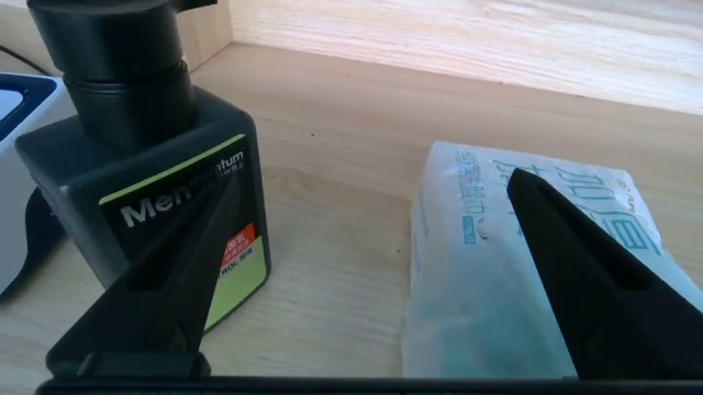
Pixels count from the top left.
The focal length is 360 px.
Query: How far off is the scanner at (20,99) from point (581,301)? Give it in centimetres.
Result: Close to 25.4 cm.
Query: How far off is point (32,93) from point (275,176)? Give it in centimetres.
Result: Close to 13.6 cm.
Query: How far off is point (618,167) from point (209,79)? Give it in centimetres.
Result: Close to 36.1 cm.
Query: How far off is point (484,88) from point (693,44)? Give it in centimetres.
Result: Close to 16.8 cm.
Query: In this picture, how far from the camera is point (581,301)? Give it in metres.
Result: Its depth is about 0.083 m.
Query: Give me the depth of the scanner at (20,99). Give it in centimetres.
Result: About 18.1 cm from the camera.
